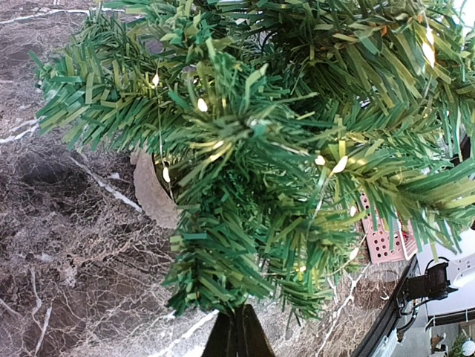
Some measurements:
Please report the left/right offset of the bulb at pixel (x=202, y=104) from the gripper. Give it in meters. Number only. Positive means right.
-0.011
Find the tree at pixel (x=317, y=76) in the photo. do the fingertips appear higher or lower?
lower
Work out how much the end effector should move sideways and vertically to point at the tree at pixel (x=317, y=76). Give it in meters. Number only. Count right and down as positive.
(0.028, -0.087)
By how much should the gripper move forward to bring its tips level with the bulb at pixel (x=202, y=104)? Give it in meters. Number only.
0.010
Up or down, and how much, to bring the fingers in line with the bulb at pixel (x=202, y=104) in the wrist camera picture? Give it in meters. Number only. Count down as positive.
-0.078
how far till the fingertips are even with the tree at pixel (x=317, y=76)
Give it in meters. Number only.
0.029
